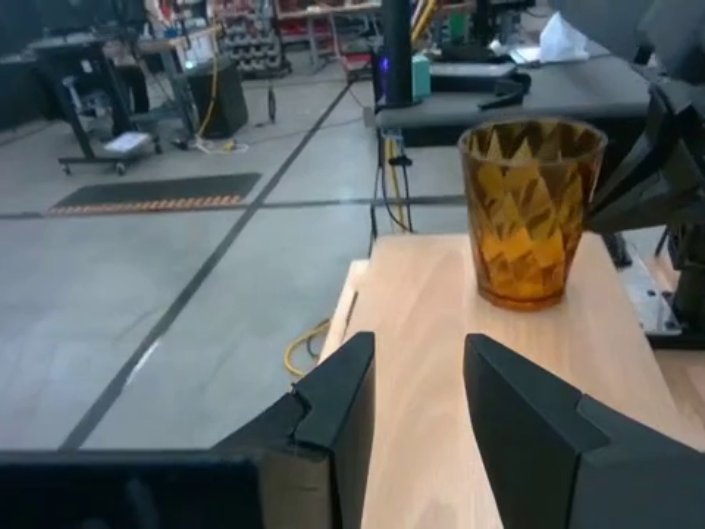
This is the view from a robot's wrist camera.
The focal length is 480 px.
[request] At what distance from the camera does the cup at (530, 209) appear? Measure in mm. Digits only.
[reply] 281
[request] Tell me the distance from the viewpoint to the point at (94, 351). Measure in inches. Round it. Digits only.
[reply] 77
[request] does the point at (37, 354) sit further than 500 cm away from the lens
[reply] no
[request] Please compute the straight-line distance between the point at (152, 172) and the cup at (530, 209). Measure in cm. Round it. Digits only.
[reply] 378
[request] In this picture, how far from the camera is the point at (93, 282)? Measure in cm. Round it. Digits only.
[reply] 243
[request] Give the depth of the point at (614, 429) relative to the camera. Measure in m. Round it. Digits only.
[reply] 0.06
